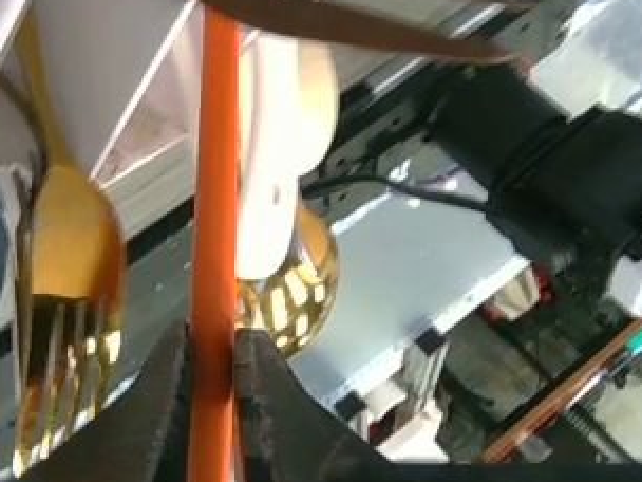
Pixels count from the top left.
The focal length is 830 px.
How far is the surface at (404,242) to the surface at (626,168)?
[a] 10.0 in
[b] 6.6 in
[c] 4.3 in
[d] 15.3 in
a
hey which is further back, the surface at (180,379) or the surface at (586,79)
[a] the surface at (180,379)
[b] the surface at (586,79)
b
Let me know the depth of the surface at (74,119).
[a] 16.9 in
[b] 5.7 in
[c] 3.3 in
[d] 9.8 in
b
